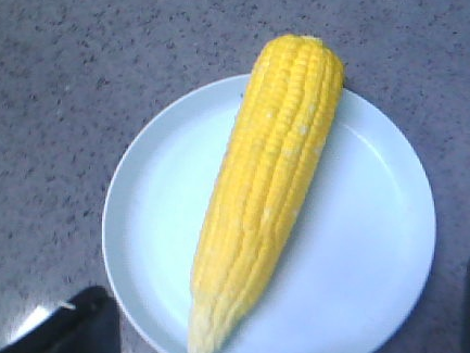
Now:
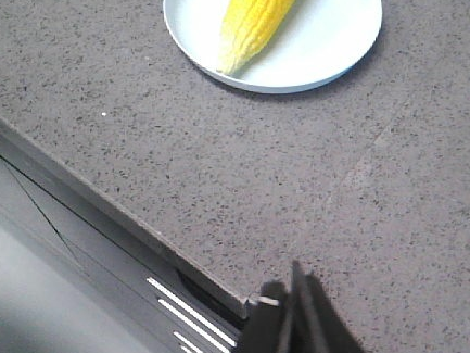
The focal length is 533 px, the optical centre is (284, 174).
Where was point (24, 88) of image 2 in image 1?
out of view
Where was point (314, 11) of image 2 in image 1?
[330, 200]
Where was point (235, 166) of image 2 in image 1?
out of view
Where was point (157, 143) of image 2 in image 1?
out of view
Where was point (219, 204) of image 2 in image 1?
out of view
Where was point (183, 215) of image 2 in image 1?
out of view
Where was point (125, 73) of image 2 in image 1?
out of view
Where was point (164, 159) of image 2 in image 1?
out of view
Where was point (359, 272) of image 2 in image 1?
out of view
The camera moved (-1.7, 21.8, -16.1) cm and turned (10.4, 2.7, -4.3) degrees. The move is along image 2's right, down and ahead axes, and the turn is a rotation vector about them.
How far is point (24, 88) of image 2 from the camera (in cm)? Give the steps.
Match in image 1: out of view, so can't triangulate
Depth ≈ 41.4 cm
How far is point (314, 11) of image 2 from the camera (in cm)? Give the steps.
Match in image 1: (330, 200)
Lens distortion: small
Corrected for the turn = (330, 200) rotated by (-10.4, -2.7, 4.3) degrees = (300, 301)
Shift in y = 301 − 11 = 290 px
Pixels from centre = 301 − 174 = 127 px
Depth = (focal length × move down − pixels from centre × move ahead) / shift = (533 × 21.8 − 127 × (-16.1)) / 290 = (11619.4 − (-2044.7)) / 290 = 13664.1 / 290 = 47.1 cm
